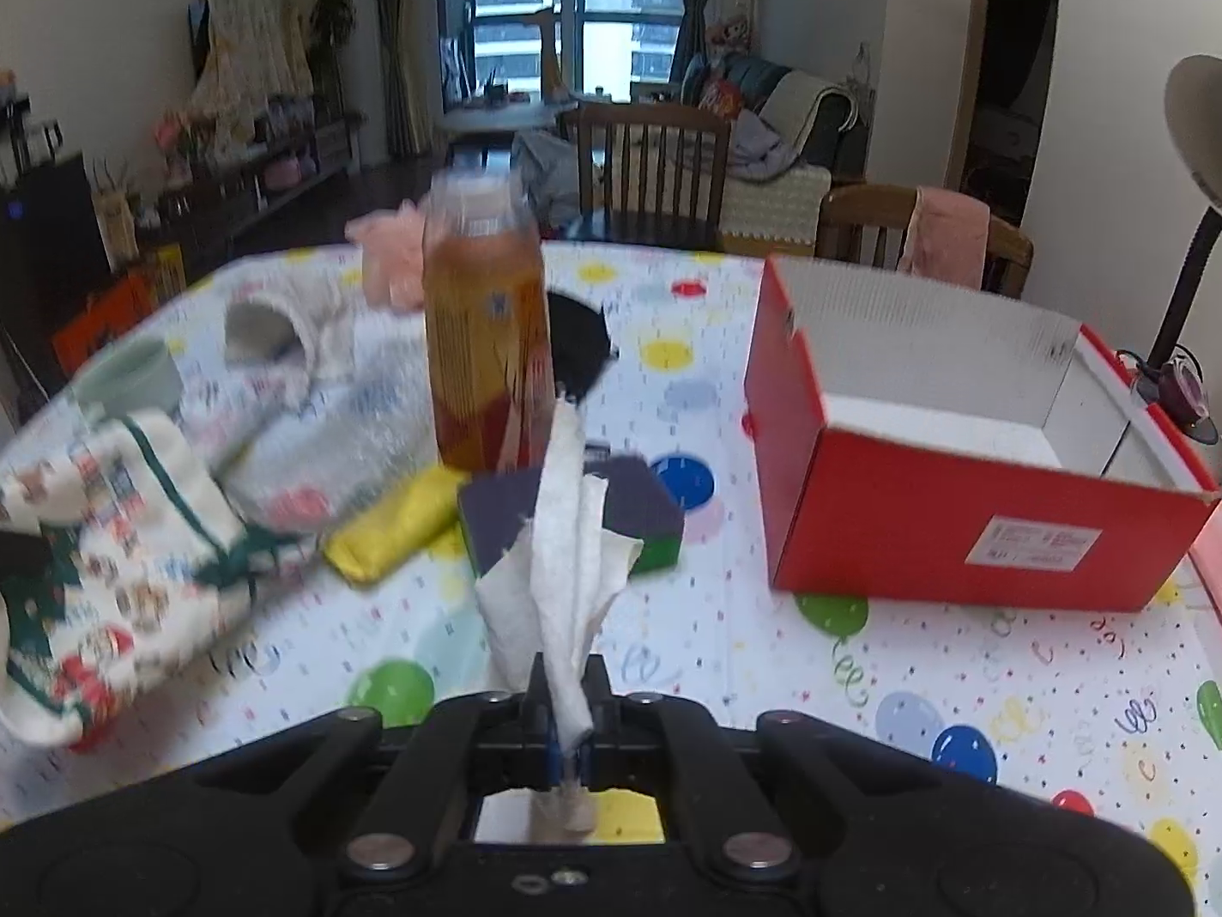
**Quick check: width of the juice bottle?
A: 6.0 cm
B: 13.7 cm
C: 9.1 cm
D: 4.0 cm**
A

